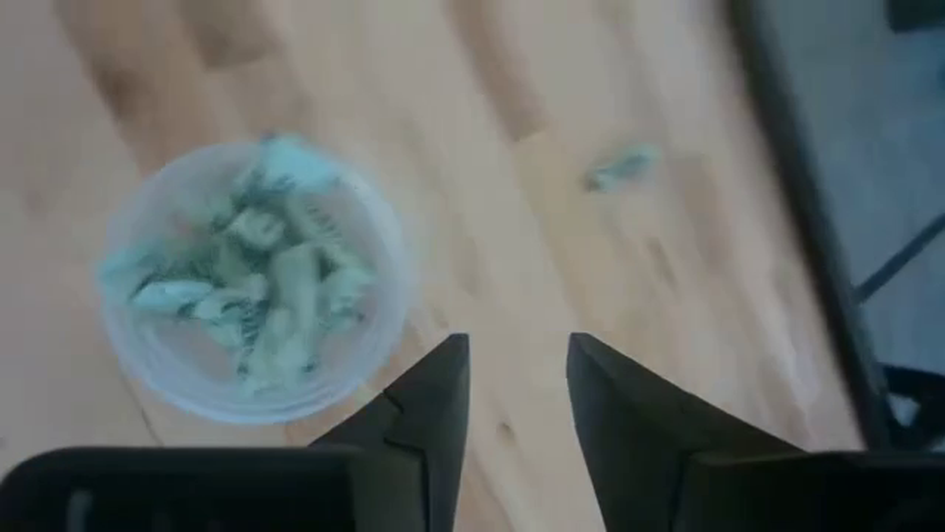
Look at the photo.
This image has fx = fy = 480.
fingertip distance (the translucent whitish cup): 132 mm
